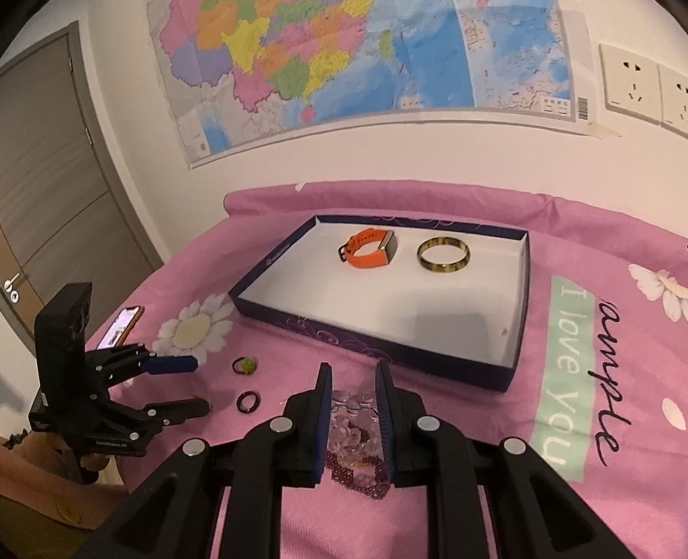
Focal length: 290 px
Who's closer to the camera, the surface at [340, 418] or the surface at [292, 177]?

surface at [340, 418]

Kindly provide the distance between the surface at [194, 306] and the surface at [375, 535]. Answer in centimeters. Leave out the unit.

35.9

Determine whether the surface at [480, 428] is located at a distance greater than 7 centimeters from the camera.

yep

